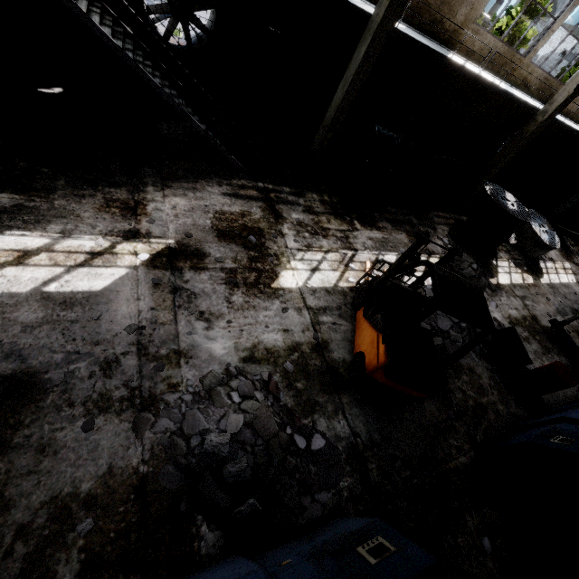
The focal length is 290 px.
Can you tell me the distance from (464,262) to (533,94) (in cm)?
1118

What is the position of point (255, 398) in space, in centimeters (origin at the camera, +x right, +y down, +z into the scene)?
(-53, 171, 454)

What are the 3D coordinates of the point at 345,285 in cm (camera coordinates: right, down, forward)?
(140, -10, 727)

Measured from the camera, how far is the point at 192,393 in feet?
14.7

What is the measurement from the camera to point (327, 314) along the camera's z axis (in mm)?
6496

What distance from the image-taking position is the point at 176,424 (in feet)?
13.6

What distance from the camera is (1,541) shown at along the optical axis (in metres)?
2.99

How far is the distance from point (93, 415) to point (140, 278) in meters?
2.35

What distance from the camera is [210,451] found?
3855 mm

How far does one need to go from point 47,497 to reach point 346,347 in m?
5.00

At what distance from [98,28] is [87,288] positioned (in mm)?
4461

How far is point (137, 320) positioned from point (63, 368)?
1155 millimetres

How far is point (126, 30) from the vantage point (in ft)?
19.7

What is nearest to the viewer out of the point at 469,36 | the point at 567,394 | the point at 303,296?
the point at 303,296

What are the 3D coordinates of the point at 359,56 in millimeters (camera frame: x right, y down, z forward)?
(1914, -6359, 7902)

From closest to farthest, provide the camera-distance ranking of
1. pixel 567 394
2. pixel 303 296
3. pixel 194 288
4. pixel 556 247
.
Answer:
pixel 194 288, pixel 303 296, pixel 567 394, pixel 556 247

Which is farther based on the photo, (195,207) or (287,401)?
(195,207)

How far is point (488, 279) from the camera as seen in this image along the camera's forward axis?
10398 millimetres

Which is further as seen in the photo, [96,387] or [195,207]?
[195,207]

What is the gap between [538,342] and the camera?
925 centimetres

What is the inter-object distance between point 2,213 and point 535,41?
755 inches

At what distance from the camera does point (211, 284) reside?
18.9 feet
